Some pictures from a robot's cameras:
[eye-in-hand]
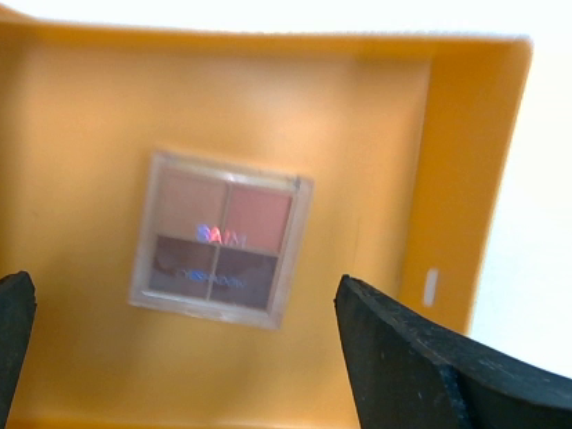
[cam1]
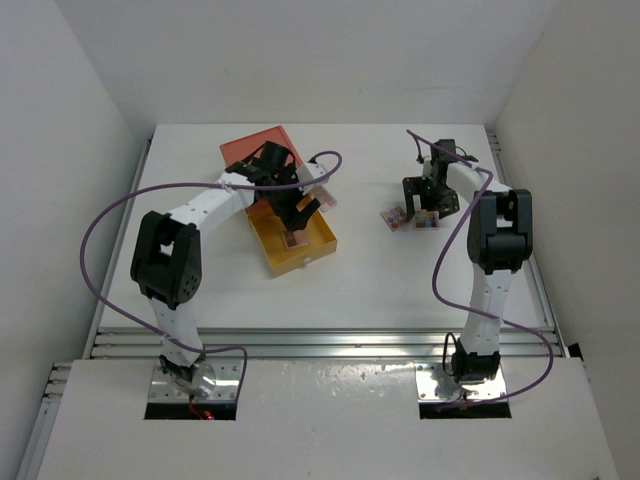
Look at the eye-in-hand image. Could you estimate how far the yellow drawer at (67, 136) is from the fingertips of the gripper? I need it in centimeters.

Something like 11.3 cm.

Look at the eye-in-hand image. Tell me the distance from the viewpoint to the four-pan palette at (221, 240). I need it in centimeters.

I'd estimate 24.1 cm.

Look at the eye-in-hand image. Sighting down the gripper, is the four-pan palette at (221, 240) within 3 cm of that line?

no

